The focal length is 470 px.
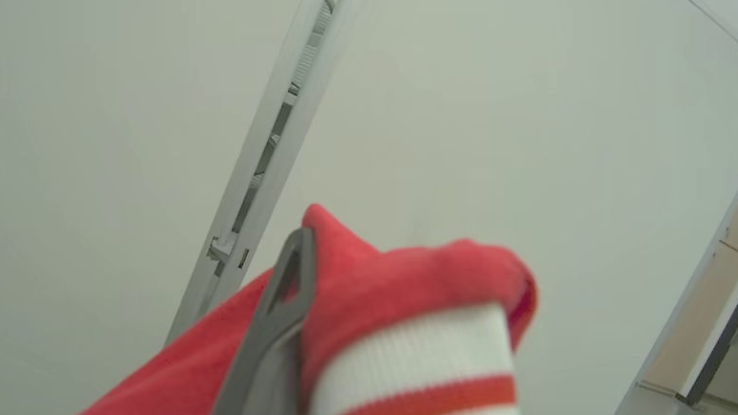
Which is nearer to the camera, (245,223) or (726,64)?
(245,223)

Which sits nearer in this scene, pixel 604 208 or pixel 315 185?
pixel 315 185

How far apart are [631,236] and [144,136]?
0.936 meters

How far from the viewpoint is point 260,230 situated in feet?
2.410

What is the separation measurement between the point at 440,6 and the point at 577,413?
35.15 inches

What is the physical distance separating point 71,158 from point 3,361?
331 mm

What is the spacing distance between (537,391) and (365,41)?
783 millimetres

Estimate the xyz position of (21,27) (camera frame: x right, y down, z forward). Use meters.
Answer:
(-0.454, -0.238, 0.551)

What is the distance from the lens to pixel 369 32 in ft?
2.392

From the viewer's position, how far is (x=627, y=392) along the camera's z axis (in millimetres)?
1105

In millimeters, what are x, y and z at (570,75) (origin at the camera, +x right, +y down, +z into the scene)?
(352, -234, 879)

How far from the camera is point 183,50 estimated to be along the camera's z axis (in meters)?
0.636

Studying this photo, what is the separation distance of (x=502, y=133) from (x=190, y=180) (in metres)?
0.533

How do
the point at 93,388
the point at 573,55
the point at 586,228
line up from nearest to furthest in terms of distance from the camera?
the point at 93,388 < the point at 573,55 < the point at 586,228

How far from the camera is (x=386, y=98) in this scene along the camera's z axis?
76.2cm

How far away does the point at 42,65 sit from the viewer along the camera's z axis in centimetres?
57.1

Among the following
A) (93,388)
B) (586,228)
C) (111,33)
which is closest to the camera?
(111,33)

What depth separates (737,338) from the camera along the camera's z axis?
3.407 m

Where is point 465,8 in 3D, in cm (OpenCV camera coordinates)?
(15.3, -32.1, 78.0)

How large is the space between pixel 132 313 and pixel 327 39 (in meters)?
0.519

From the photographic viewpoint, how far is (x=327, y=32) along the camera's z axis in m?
0.708

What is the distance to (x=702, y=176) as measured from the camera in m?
1.050

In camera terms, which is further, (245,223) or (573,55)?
(573,55)
